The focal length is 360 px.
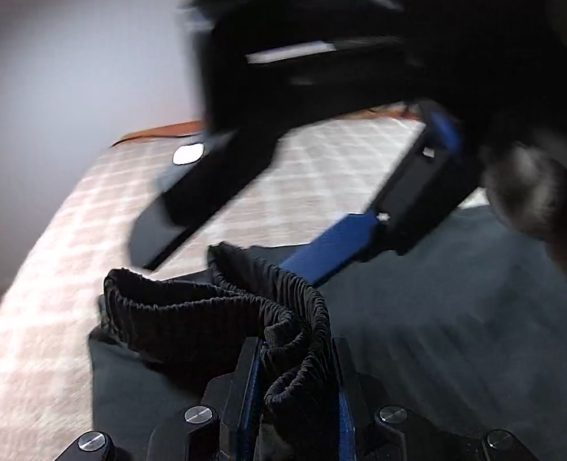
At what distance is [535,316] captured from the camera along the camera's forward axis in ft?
0.521

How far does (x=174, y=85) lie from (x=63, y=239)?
0.358 metres

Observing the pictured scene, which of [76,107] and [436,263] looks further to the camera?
[76,107]

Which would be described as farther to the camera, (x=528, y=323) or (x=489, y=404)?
(x=528, y=323)

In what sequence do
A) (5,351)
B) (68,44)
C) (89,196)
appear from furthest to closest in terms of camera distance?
(68,44), (89,196), (5,351)

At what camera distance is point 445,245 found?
0.216 meters

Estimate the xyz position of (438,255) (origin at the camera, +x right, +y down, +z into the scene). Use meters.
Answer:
(0.098, 0.015, 0.208)

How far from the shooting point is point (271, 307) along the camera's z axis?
13.3 centimetres

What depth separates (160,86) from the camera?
0.517 meters

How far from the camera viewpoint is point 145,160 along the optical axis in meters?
0.413

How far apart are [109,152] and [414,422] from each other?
0.507 m

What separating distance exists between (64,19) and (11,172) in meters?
0.296

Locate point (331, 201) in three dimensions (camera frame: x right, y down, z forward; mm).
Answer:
(39, -23, 284)

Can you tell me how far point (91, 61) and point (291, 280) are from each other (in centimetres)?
53.9

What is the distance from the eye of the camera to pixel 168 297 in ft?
0.468

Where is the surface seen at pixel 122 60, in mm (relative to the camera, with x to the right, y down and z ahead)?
(-256, -275, 477)

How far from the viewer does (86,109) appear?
1.650 feet

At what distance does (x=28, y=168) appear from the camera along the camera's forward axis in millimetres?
522

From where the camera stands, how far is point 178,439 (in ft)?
0.211

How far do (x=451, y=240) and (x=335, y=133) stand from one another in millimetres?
264

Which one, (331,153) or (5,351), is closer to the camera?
(5,351)

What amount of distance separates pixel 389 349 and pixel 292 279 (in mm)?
56

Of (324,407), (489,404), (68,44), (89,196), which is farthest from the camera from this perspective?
(68,44)
